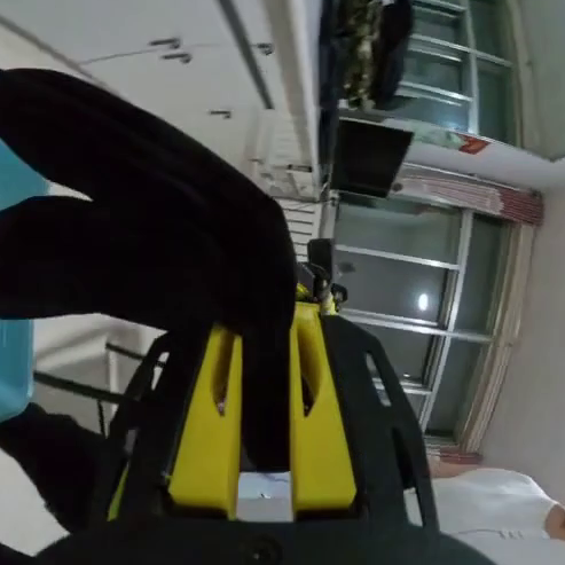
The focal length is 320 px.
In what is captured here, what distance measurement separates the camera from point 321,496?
0.192 feet

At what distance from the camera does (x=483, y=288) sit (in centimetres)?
293.0

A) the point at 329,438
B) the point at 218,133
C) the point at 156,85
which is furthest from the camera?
the point at 218,133

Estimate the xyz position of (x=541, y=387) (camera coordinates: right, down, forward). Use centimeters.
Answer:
(225.5, 87.0, 216.6)

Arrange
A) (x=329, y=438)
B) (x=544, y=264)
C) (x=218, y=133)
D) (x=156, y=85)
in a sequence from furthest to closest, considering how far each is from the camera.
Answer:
(x=544, y=264) → (x=218, y=133) → (x=156, y=85) → (x=329, y=438)

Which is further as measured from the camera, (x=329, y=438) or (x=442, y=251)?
(x=442, y=251)

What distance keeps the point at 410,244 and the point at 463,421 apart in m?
2.011

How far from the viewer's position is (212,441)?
0.229 ft

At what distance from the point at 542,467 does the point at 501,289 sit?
1720mm

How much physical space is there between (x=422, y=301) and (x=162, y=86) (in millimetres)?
2916

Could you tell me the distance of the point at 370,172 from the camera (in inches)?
94.45

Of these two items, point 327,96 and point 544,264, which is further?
point 544,264

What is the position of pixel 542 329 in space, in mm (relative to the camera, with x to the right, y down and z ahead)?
(2317, 377, 2301)

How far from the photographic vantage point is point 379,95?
1.014 meters

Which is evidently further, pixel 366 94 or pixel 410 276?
pixel 410 276

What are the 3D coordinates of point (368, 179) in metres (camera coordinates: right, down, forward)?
(0.692, -0.835, 2.486)

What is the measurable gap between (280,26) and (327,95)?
47.8 centimetres

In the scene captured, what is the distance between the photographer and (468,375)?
3.016 m

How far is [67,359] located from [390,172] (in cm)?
239.5

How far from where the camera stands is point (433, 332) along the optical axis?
116.91 inches

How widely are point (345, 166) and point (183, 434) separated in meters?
2.581

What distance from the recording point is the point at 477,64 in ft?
7.765

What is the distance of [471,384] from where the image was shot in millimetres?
3015
